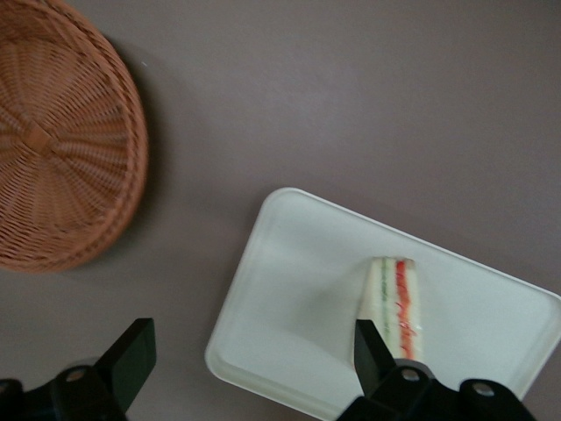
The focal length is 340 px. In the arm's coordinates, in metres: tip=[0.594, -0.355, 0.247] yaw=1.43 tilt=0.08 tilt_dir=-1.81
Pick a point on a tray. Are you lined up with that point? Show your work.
Tray: at (298, 290)
Spot straight below the gripper: (288, 227)
Offset right in the image ≈ 0.012 m
Offset up in the image ≈ -0.079 m
Image right, in the arm's axes = (cos(yaw), sin(yaw)) = (cos(1.43), sin(1.43)) = (0.140, 0.990)
Image up, in the arm's axes = (-sin(yaw), cos(yaw)) = (-0.990, 0.140)
Move = offset right × image right + offset up × image up = 0.012 × (0.140, 0.990) + (-0.079) × (-0.990, 0.140) = (0.080, 0.001) m
New position = tip + move = (0.594, -0.355) + (0.080, 0.001) = (0.674, -0.354) m
Length of the move = √(0.080² + 0.001²) = 0.080 m
Lined up (within 0.02 m)? 0.080 ≥ 0.02, so no
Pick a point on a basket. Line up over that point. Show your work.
Basket: at (61, 141)
Spot straight below the gripper: (288, 227)
Offset right in the image ≈ -0.259 m
Offset up in the image ≈ 0.102 m
Image right, in the arm's axes = (cos(yaw), sin(yaw)) = (cos(1.43), sin(1.43)) = (0.140, 0.990)
Image up, in the arm's axes = (-sin(yaw), cos(yaw)) = (-0.990, 0.140)
Move = offset right × image right + offset up × image up = -0.259 × (0.140, 0.990) + 0.102 × (-0.990, 0.140) = (-0.137, -0.242) m
New position = tip + move = (0.594, -0.355) + (-0.137, -0.242) = (0.457, -0.597) m
Length of the move = √((-0.137)² + (-0.242)²) = 0.278 m
Lined up before moving (within 0.02 m)? 0.278 ≥ 0.02, so no
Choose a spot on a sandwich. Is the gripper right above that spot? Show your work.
Sandwich: at (394, 303)
Spot straight below the gripper: (288, 227)
Offset right in the image ≈ 0.118 m
Offset up in the image ≈ -0.075 m
Image right, in the arm's axes = (cos(yaw), sin(yaw)) = (cos(1.43), sin(1.43)) = (0.140, 0.990)
Image up, in the arm's axes = (-sin(yaw), cos(yaw)) = (-0.990, 0.140)
Move = offset right × image right + offset up × image up = 0.118 × (0.140, 0.990) + (-0.075) × (-0.990, 0.140) = (0.091, 0.106) m
New position = tip + move = (0.594, -0.355) + (0.091, 0.106) = (0.685, -0.249) m
Length of the move = √(0.091² + 0.106²) = 0.140 m
Lined up (within 0.02 m)? 0.140 ≥ 0.02, so no
